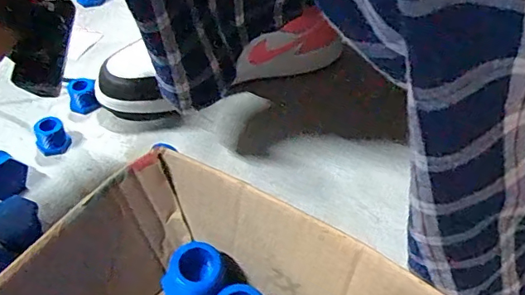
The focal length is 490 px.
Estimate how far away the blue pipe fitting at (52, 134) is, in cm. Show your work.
Edges: (52, 116), (52, 156)
Real size: about 3.7 cm
Size in pixels = 156 - 116 = 40 px
Distance = focal length * real size / size in pixels = 490 * 3.7 / 40 = 45.3 cm
